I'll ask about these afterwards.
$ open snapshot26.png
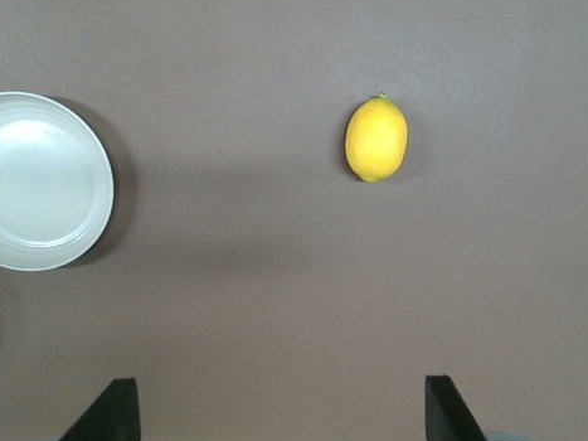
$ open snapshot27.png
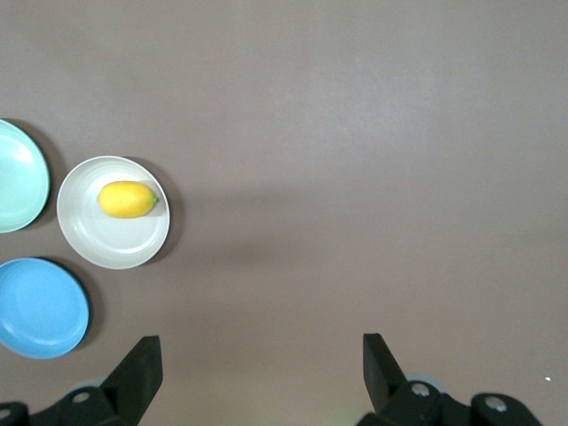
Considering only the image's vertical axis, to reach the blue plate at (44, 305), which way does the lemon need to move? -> down
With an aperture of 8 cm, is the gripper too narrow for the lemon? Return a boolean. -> false
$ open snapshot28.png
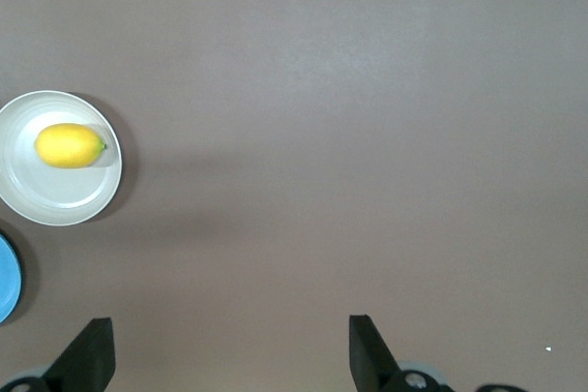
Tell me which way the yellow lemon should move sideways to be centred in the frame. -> right
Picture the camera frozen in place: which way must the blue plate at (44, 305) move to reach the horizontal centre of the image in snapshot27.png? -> right
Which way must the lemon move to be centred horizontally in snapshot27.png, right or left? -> right
